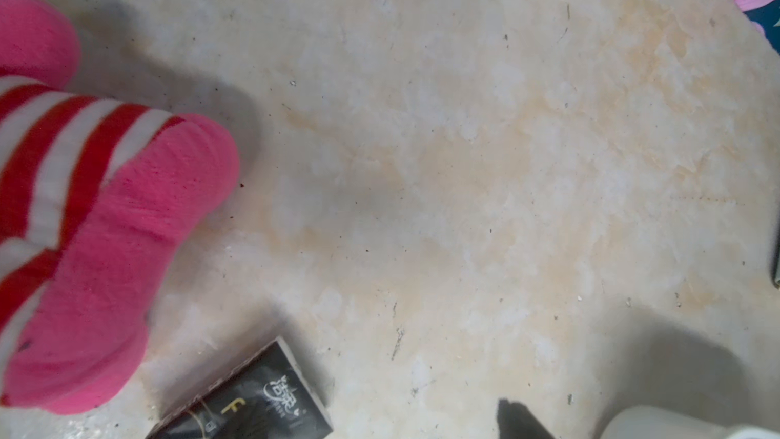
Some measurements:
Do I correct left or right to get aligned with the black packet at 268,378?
left
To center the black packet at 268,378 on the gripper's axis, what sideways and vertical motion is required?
left by 52mm, then down by 35mm
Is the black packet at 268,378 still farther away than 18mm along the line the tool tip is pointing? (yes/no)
yes
